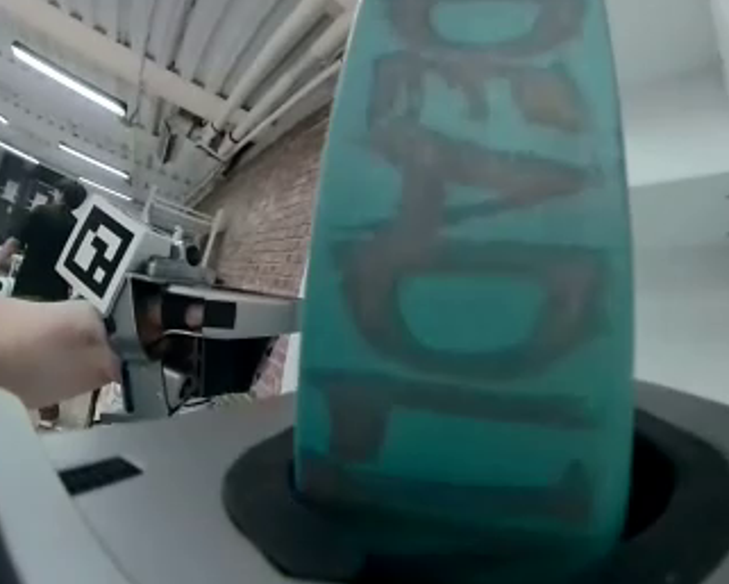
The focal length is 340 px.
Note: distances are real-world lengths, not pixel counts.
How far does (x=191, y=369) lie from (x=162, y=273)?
0.263ft

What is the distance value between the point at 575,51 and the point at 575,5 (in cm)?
1.4

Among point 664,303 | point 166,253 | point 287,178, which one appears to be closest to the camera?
point 166,253

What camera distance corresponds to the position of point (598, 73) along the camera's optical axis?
47mm

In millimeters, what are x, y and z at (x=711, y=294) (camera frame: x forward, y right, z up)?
(297, 428, -32)

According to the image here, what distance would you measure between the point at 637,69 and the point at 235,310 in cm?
64.6

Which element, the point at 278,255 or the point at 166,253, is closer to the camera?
the point at 166,253

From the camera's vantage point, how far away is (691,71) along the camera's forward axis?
0.304 m

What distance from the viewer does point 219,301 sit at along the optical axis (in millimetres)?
249

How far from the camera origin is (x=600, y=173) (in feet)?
0.159

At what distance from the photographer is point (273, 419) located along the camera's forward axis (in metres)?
0.089

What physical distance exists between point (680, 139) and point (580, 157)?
0.547m

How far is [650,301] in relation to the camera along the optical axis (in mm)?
368

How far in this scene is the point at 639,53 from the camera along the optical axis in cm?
32.4

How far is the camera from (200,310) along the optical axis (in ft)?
0.828

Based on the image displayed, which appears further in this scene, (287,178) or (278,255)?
(287,178)

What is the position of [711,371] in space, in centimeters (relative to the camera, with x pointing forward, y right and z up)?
(29.2, 40.7, -13.1)

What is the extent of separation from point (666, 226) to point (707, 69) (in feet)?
1.112

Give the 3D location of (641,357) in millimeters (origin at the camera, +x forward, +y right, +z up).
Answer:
(372, 359, -112)

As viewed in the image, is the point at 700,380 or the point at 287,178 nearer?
the point at 700,380

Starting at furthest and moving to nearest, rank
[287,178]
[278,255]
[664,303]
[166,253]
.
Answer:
[287,178] → [278,255] → [664,303] → [166,253]

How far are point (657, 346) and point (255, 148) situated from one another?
3235mm

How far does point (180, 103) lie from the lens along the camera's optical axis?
2.690m
